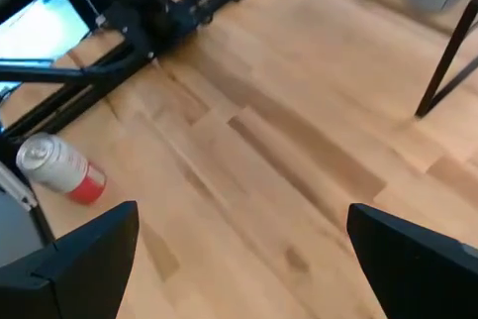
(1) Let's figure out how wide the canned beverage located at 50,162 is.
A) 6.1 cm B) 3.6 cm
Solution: A
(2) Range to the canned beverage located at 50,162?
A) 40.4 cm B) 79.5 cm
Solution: A
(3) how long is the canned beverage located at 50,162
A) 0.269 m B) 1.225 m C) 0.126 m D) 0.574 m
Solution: C
